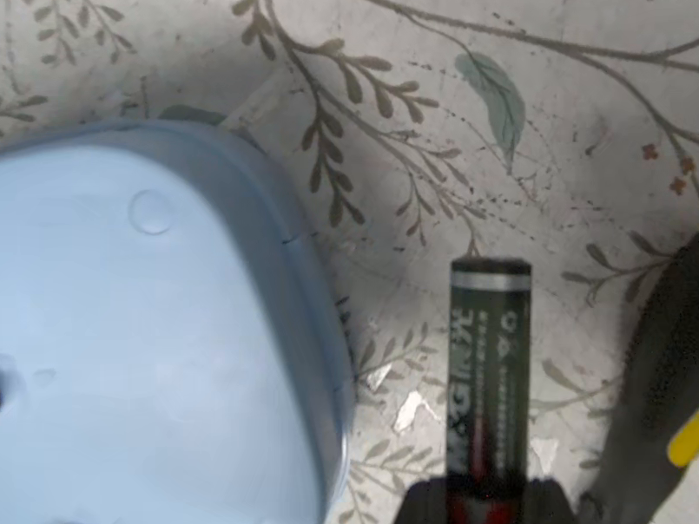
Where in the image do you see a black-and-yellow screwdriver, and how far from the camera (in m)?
(685,391), 0.117 m

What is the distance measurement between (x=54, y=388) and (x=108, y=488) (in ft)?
0.06

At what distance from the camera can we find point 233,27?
0.14m

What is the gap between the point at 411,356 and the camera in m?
0.15

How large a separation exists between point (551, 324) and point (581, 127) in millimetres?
47

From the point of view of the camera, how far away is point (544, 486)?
9.0 cm

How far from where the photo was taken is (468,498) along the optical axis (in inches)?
3.70

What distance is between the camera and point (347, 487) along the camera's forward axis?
160mm

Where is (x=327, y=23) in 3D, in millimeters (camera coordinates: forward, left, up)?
(132, 4, 50)

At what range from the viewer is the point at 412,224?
14.1 centimetres

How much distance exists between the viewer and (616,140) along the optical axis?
0.13 metres

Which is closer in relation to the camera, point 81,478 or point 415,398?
point 81,478

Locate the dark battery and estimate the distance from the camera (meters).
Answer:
[488, 373], 0.092 meters

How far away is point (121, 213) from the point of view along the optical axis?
0.11 m

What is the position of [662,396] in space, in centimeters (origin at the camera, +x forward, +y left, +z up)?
(12.0, -6.8, -2.8)

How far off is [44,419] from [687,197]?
137 millimetres

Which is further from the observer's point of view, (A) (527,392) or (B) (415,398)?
(B) (415,398)

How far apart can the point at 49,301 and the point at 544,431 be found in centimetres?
11.0

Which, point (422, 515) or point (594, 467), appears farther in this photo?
point (594, 467)
